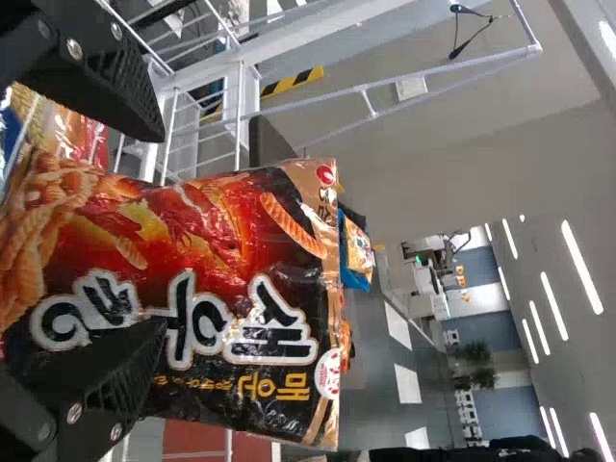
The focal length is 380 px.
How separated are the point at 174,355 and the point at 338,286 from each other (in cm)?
8.6

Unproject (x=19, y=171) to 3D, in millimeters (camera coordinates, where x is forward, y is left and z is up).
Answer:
(211, 165, 32)

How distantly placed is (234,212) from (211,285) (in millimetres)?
41

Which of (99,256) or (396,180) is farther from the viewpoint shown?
(396,180)

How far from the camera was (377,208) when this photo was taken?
175.7cm

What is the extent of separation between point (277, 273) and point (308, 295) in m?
0.019

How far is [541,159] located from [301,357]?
164.5cm

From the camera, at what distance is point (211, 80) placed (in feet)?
1.218

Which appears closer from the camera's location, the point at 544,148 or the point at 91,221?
the point at 91,221

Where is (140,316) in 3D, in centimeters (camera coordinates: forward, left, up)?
(18.0, 8.2, -4.2)

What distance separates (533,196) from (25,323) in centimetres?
189.8

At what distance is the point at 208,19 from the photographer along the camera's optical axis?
100.53 inches

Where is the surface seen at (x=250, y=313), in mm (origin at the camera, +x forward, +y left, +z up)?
(182, 29, -41)

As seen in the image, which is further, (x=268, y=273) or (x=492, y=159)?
(x=492, y=159)

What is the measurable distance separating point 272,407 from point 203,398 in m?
0.033

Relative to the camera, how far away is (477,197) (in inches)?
66.84

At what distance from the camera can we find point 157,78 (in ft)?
1.246

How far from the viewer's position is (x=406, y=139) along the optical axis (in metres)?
1.518

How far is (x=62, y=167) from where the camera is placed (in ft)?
0.704

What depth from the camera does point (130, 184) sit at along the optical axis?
0.702 feet

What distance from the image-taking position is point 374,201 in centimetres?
172.0
